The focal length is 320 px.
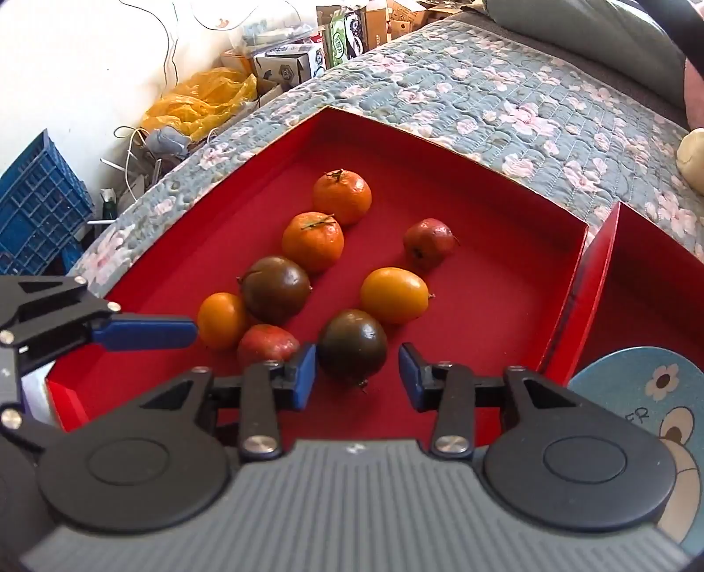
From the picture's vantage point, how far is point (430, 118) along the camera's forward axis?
30.2cm

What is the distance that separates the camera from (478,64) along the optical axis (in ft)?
1.236

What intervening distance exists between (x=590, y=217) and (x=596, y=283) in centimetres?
13.4

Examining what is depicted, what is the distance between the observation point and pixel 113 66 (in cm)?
67.9

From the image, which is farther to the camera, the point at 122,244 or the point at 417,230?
the point at 122,244

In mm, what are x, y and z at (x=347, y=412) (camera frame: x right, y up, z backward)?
(-5, -77, -166)

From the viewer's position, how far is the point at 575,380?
0.426ft

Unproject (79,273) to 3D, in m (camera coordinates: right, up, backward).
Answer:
(-0.273, -0.002, -0.234)

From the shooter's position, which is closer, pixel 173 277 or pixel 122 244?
pixel 173 277

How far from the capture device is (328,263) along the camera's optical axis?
200mm

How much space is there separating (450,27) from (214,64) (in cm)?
98.7

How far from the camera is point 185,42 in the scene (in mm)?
843

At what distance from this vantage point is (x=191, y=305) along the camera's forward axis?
208 millimetres

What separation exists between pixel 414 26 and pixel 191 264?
1.819m

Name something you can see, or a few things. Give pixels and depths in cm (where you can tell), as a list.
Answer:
- blue crate [34,206]
- red box [440,149]: 23.0 cm
- light blue plate [650,414]

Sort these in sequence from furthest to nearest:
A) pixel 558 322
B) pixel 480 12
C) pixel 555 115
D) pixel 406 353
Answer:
pixel 480 12, pixel 555 115, pixel 558 322, pixel 406 353

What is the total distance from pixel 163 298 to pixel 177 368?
2.31 inches

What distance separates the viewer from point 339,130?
27.6 centimetres
